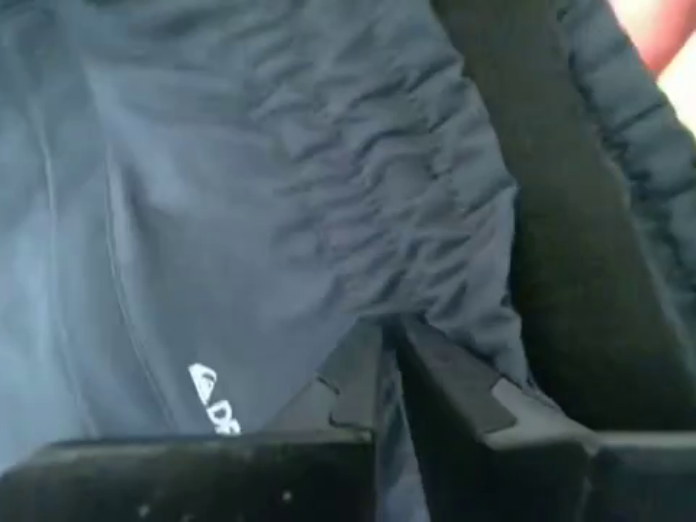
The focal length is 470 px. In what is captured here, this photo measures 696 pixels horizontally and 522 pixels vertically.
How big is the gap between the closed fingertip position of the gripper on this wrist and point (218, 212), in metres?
0.05

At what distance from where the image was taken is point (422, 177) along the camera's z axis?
0.10 meters

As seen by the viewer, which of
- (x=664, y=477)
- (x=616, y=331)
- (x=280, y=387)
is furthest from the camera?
(x=280, y=387)

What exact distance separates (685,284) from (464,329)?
1.63 inches

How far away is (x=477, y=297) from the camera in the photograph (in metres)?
0.09

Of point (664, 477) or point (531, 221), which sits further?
point (531, 221)

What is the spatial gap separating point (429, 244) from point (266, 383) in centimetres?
5.0

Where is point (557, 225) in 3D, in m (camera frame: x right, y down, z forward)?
(0.041, -0.007, 0.091)

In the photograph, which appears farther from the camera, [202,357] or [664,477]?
[202,357]

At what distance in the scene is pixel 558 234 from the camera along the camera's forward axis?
0.09 meters

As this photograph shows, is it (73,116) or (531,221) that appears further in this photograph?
(73,116)

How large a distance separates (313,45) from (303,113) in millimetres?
16

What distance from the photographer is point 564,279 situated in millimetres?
89

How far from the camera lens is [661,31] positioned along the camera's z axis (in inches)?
4.01

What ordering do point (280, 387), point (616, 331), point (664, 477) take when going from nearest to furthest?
1. point (664, 477)
2. point (616, 331)
3. point (280, 387)

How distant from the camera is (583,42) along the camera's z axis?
0.10m

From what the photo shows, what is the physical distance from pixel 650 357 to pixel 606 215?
2.7 cm

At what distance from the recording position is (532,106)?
0.315ft

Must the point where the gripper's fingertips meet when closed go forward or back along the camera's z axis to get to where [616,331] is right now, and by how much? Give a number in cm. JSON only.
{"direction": "back", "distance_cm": 2.5}

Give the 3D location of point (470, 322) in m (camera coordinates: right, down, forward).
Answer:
(0.024, 0.012, 0.090)

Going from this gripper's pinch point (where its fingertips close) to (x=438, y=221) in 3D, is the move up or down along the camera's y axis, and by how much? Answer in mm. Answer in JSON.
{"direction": "up", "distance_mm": 27}

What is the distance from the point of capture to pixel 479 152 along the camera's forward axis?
96 mm

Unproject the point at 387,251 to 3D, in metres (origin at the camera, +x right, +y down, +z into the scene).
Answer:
(0.009, -0.002, 0.101)

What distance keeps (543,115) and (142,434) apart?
11.8cm

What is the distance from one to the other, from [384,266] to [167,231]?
2.22 inches

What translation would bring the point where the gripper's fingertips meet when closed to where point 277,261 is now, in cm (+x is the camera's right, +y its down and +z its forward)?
(-2.9, -1.8, 0.2)

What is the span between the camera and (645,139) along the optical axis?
0.09 meters
